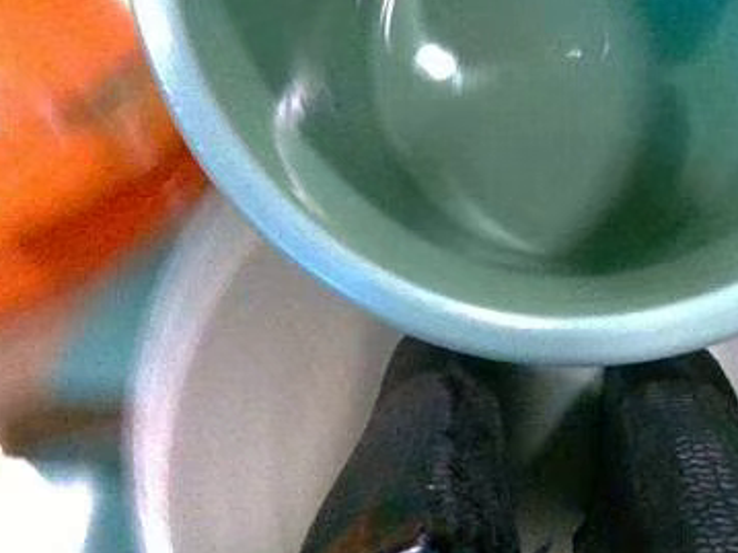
farther object (the surface at (227, 428) | the mug located at (601, 68))	The surface at (227, 428)
measured depth of the surface at (31, 523)	20 cm
distance from camera to the surface at (556, 179)	11 cm
nearer of the surface at (163, 494) and the surface at (681, 311)	The surface at (681, 311)
